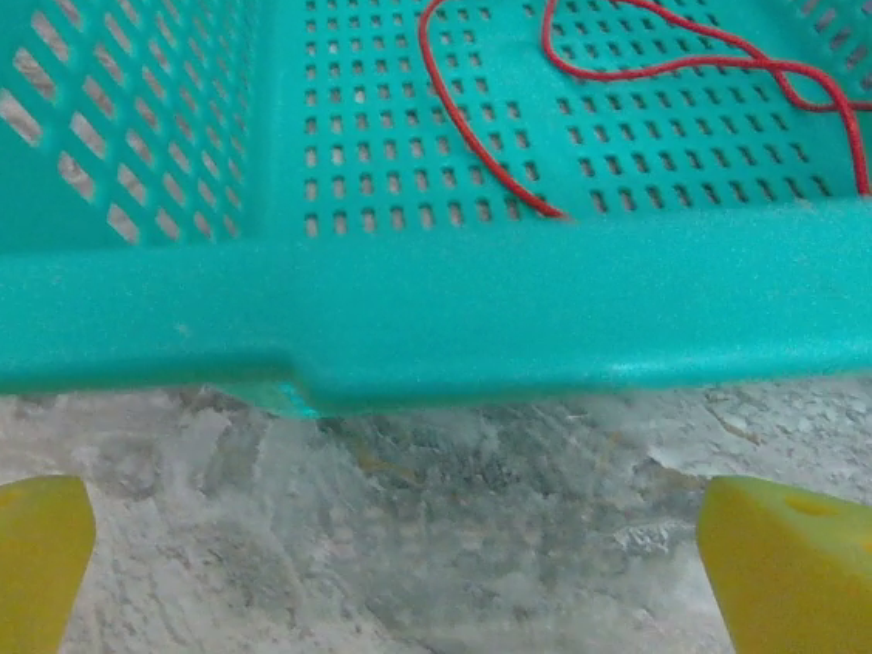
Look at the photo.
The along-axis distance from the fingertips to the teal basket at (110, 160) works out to 46mm.
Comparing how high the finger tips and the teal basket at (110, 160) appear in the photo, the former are lower.
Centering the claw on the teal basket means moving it 55mm left and 43mm up.
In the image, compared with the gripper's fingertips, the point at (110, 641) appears lower.
